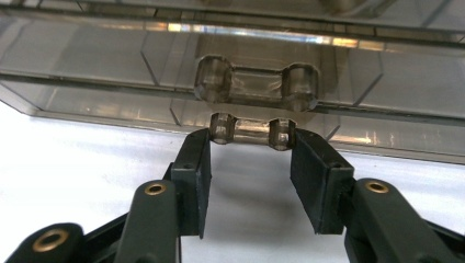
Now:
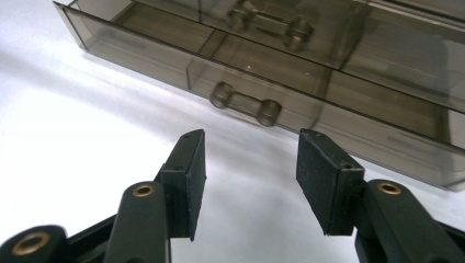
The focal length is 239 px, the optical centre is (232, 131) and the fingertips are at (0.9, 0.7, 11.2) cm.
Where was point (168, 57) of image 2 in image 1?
[142, 102]
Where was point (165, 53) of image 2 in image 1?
[136, 99]
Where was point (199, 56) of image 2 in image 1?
[179, 94]
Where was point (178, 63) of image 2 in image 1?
[157, 106]
